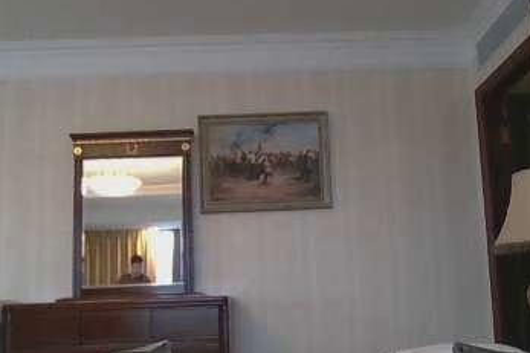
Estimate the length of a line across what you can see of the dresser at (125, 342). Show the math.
Actual size ≈ 108.3 cm
Opposite edges: (6, 342), (228, 342)
Size in the image = 228 − 6 = 222 px
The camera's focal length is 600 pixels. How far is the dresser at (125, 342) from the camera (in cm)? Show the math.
Depth = focal length × actual size ÷ size in the image = 600 × 108.3 ÷ 222 = 292.7 cm
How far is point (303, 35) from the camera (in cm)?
354.4
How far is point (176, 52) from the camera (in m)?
3.559
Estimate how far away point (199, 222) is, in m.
3.431
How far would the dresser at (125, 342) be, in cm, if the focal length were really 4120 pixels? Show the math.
Depth = focal length × actual size ÷ size in the image = 4120 × 108.3 ÷ 222 = 2009.9 cm
